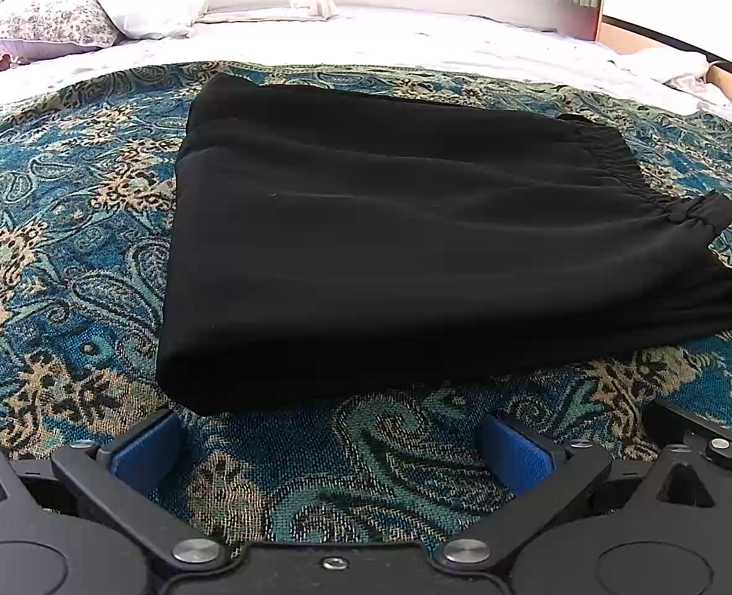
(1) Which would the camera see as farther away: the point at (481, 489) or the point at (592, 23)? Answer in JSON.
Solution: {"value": "point at (592, 23)"}
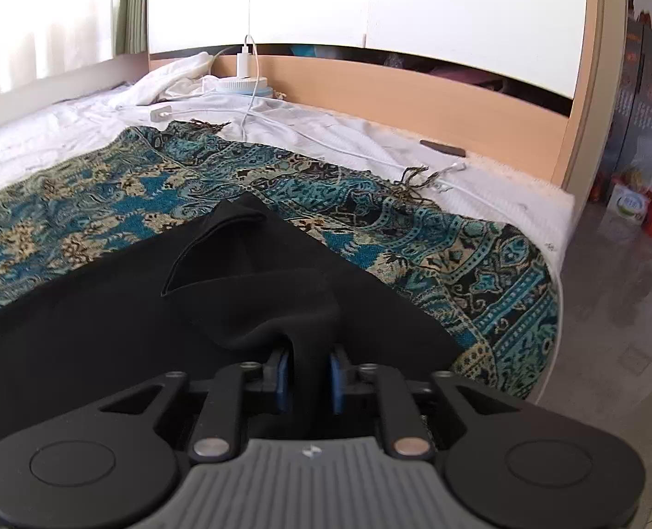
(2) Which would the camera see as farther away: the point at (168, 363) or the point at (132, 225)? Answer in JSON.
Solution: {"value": "point at (132, 225)"}
